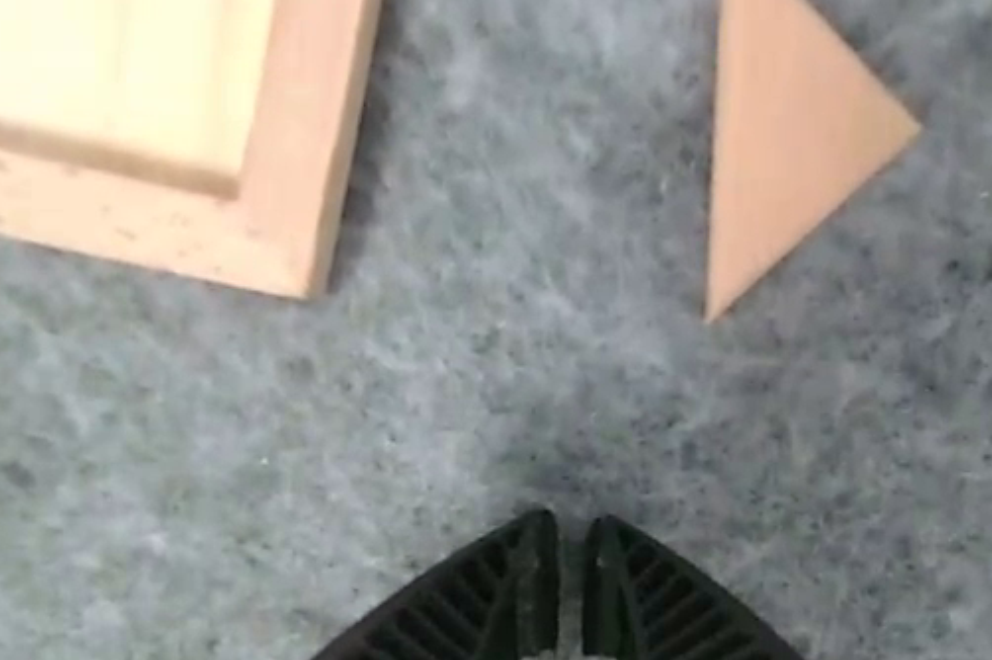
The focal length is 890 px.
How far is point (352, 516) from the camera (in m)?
0.119
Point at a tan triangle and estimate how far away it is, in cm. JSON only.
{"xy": [791, 121], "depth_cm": 10.9}
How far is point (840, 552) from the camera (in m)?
0.127
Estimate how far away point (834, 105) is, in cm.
10.9
